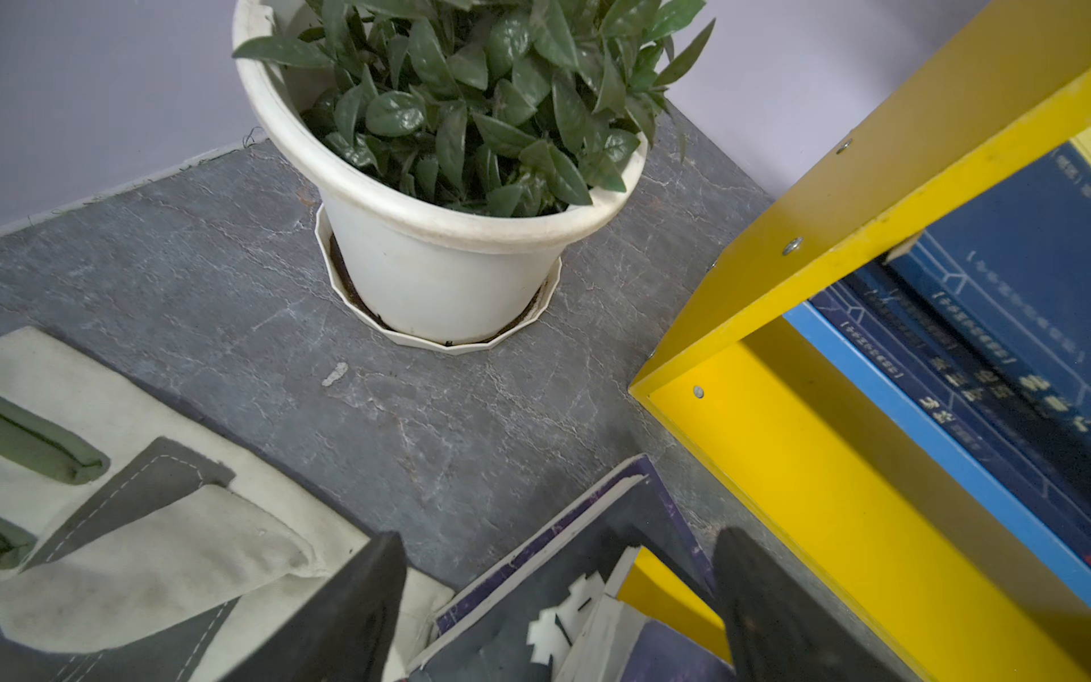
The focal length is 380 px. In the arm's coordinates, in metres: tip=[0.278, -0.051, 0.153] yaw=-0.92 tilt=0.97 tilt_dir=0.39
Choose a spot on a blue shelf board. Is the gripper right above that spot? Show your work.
Blue shelf board: pixel (804, 318)
Going straight down, the gripper lands at: (458, 548)
Offset right in the picture: about 0.124 m
Offset up in the picture: about 0.085 m
Picture right, in the arm's axes = (cos(yaw), sin(yaw)) = (cos(-0.92), sin(-0.92)) = (0.606, -0.796)
Picture up, in the arm's axes = (-sin(yaw), cos(yaw)) = (0.796, 0.606)
Move = offset right * picture right + offset up * picture up = 0.124 * (0.606, -0.796) + 0.085 * (0.796, 0.606) = (0.143, -0.047) m
Target = tip + move = (0.278, -0.051) + (0.143, -0.047) = (0.421, -0.098) m
Distance to move = sqrt(0.143^2 + (-0.047)^2) = 0.151 m
Lined up (within 0.02 m)? 0.151 >= 0.02, so no
